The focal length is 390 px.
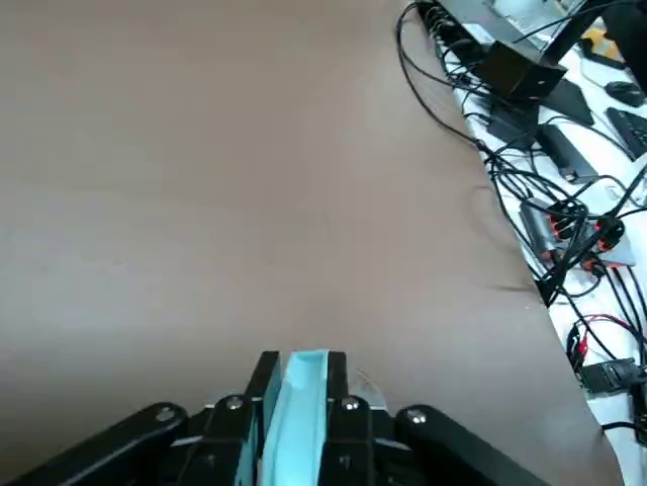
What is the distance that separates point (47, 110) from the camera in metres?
0.43

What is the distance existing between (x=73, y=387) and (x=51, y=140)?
266 mm

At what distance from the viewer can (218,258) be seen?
1.304 ft

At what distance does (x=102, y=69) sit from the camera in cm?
49.0

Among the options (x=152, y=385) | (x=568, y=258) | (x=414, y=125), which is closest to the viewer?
(x=152, y=385)

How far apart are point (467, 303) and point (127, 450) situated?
438 millimetres

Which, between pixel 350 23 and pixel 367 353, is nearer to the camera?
pixel 367 353

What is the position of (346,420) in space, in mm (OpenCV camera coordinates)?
(6, 45, 102)

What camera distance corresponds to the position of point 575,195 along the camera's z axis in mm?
562

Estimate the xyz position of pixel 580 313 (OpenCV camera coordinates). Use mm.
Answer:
(345, 87, 525)

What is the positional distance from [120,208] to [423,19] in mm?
830

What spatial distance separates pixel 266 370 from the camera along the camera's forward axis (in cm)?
13.6

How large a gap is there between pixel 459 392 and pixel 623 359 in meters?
0.26

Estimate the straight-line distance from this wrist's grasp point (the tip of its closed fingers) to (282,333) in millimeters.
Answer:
223

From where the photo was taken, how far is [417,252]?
1.608 feet

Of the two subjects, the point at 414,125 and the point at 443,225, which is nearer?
the point at 443,225

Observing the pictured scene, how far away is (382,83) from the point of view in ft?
2.26

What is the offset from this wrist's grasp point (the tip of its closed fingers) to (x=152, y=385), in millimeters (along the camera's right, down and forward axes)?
(-131, 60, 159)

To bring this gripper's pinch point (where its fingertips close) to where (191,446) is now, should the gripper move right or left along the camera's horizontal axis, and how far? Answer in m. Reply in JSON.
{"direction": "left", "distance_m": 0.021}

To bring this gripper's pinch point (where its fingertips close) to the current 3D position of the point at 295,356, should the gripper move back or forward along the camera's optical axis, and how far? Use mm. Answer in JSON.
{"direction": "forward", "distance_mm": 33}

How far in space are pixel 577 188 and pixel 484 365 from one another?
475 millimetres

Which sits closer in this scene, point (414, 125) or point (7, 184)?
point (7, 184)

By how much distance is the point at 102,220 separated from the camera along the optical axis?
0.38 m

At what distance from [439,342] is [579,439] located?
0.18 meters

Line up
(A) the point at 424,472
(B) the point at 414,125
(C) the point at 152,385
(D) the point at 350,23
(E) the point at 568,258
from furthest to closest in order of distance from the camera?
(D) the point at 350,23, (B) the point at 414,125, (E) the point at 568,258, (C) the point at 152,385, (A) the point at 424,472

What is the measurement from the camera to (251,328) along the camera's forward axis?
0.37m

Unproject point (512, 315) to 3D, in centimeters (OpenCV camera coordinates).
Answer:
(23.1, 8.3, 48.3)
